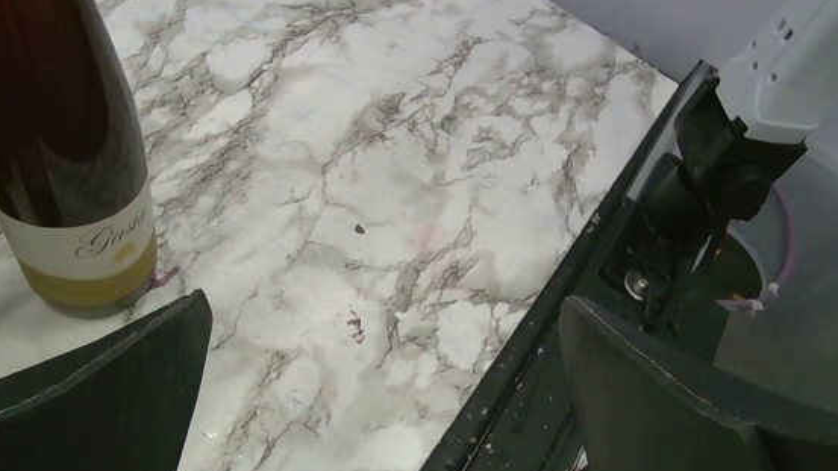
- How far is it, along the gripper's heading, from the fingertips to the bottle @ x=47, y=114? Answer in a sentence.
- For the fingertips to be even with the bottle @ x=47, y=114, the arm must advance 10.9 centimetres.
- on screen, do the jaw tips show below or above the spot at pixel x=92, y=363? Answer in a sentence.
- In the picture, the jaw tips are above the spot at pixel x=92, y=363.
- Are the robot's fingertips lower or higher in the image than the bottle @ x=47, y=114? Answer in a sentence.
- In the image, the robot's fingertips appear lower than the bottle @ x=47, y=114.
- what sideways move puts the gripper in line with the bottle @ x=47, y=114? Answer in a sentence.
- Measured left/right from the fingertips, the bottle @ x=47, y=114 sits 14.0 centimetres to the left.
